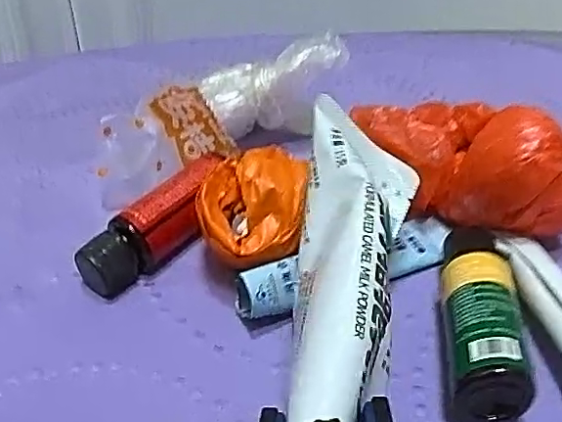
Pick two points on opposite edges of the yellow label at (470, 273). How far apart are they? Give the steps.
Physical span ≈ 2.2 cm
Opposite edges: (440, 277), (510, 269)
Span in pixels = √((510 − 440)² + (277 − 269)²) = 70 px
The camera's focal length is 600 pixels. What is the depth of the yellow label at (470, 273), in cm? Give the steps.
Distance = focal length × physical span / span in pixels = 600 × 2.2 / 70 = 18.9 cm
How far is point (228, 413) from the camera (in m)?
0.169
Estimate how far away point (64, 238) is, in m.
0.238
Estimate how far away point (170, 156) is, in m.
0.250
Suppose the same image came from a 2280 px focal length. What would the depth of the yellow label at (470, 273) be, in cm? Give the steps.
Distance = focal length × physical span / span in pixels = 2280 × 2.2 / 70 = 71.7 cm
